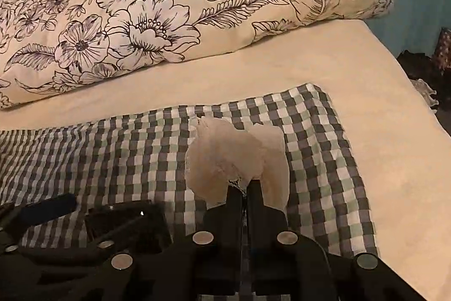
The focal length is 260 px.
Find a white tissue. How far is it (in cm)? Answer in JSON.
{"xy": [223, 153], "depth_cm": 13.0}
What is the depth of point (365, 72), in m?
0.313
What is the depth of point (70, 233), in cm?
20.0
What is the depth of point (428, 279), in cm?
13.1
